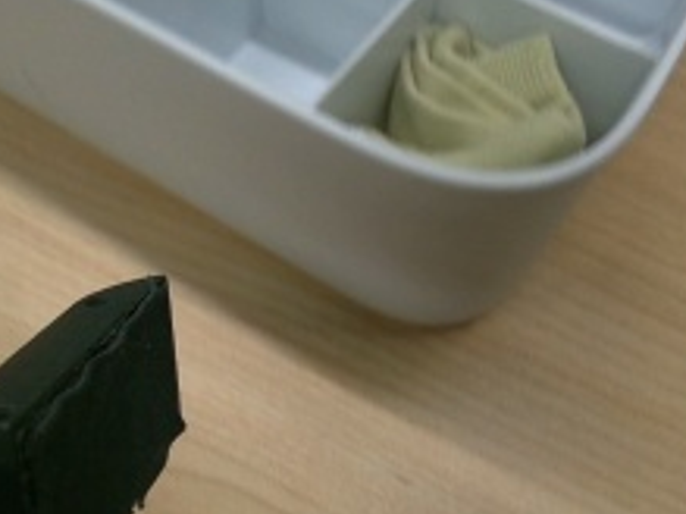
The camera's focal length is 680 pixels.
Prompt: Has the point at (393, 130) got more than 0.08 meters of space between it and the camera? Answer in JSON.
Response: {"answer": true}

Prompt: Give the depth of the point at (346, 86) relative to the camera. Measure in meters. Answer in JSON.
Response: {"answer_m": 0.158}

Prompt: Depth of the point at (421, 383) from the viewer in meters? Answer in JSON.
Response: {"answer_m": 0.177}

Prompt: Depth to the point at (505, 83), please. Measure in meters. Answer in JSON.
Response: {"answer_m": 0.171}

Prompt: Is the point at (261, 274) less than 0.3 meters out from the lens? Answer in JSON.
Response: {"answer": true}

